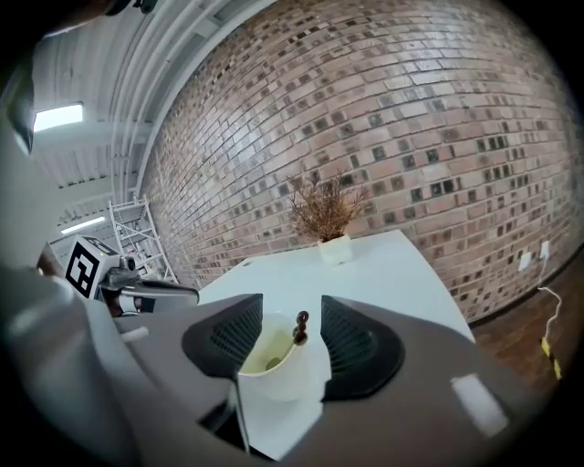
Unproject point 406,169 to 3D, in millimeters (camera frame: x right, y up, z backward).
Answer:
(393, 212, -378)

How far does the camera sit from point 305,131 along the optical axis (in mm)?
481

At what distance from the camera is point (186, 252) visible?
1.238m

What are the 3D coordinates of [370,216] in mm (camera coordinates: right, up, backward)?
(293, 51, -481)

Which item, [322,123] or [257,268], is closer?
[322,123]

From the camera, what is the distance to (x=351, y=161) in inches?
17.79

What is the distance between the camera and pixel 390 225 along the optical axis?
458 mm

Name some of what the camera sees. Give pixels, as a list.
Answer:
- dark bead-handled spoon [299, 326]
- cream cup [273, 374]

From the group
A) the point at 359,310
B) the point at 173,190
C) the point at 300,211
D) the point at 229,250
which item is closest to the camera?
the point at 359,310

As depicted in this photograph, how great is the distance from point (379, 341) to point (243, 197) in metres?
0.758

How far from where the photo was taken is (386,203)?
0.444m

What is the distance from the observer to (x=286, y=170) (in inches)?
22.21

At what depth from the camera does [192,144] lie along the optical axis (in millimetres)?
763

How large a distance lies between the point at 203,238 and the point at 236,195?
56.6 cm

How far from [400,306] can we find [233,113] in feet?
3.240

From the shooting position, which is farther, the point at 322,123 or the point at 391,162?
the point at 322,123

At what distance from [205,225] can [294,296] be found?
917mm

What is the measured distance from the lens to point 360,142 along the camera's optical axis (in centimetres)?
41.7
